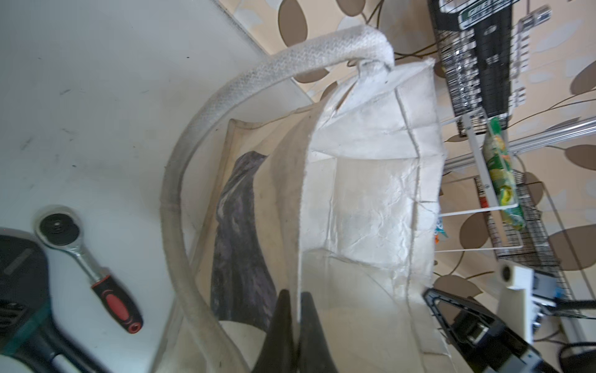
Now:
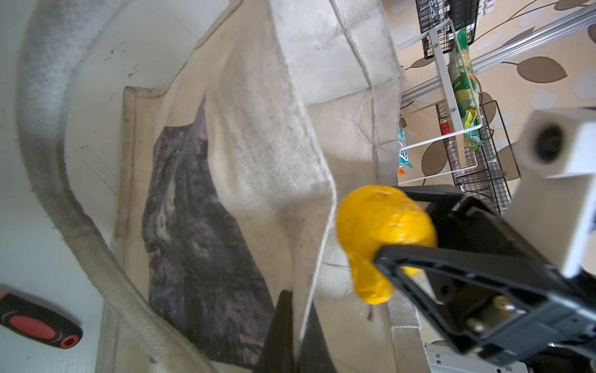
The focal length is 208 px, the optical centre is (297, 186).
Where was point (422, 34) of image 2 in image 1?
[456, 117]
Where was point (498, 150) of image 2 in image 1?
[550, 234]
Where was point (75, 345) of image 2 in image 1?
[137, 332]
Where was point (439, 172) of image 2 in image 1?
[480, 247]
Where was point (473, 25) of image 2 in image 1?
[506, 114]
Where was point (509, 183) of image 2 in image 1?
[567, 273]
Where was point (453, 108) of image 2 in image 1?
[487, 184]
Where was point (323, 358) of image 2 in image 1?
on the gripper
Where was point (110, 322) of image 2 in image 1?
[162, 321]
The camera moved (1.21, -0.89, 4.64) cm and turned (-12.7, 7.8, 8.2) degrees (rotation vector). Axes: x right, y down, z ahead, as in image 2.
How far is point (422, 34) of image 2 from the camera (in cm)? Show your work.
Match in image 1: (456, 117)
Lens distortion: small, but non-square pixels can throw off triangulation
Estimated depth ~ 40.9 cm
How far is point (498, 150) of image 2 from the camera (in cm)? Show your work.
Match in image 1: (550, 234)
Lens distortion: small
Corrected for the turn = (550, 234) rotated by (12.7, -7.8, -8.2) degrees = (489, 155)
Parallax in x = 489 - 498 = -9 px, too small to triangulate
Estimated depth ~ 65.6 cm
